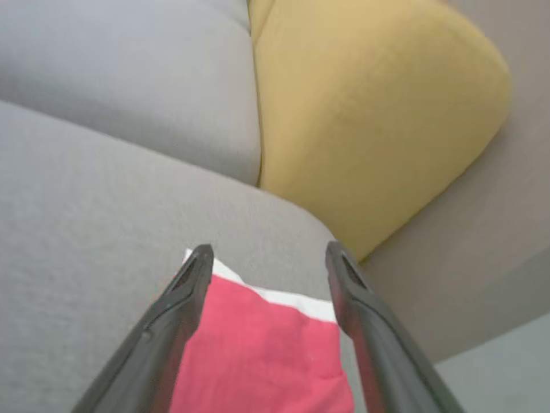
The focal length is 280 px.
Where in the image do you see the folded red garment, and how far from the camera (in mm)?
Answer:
<265, 349>, 200 millimeters
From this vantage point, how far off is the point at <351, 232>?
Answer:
602 millimeters.
